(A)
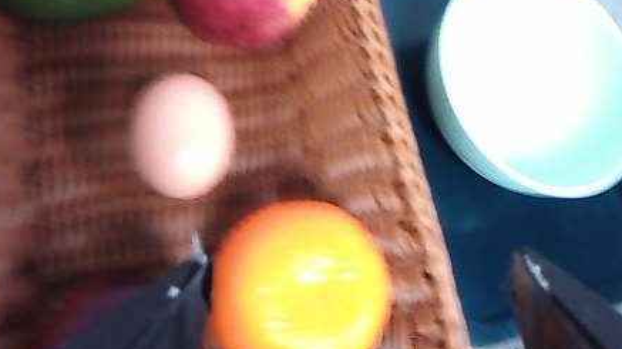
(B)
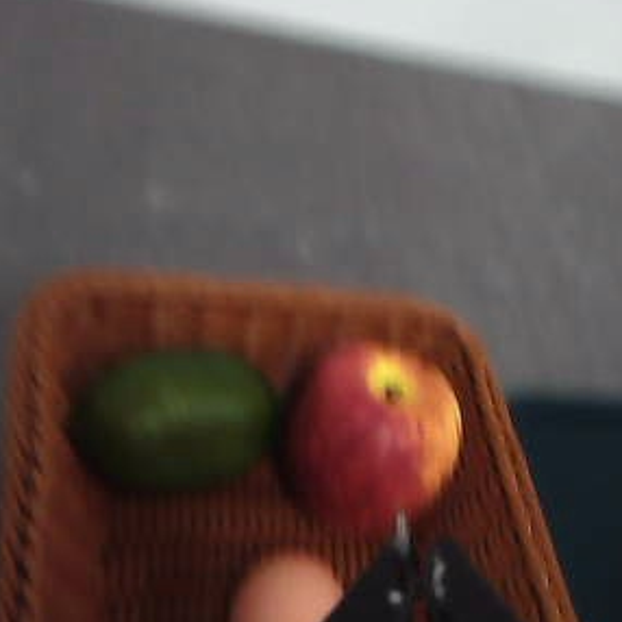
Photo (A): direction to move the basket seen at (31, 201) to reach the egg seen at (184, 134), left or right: right
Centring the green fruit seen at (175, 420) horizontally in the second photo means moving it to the right.
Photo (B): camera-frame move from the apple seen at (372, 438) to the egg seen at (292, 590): 0.028 meters to the left, 0.052 meters down and 0.022 meters back
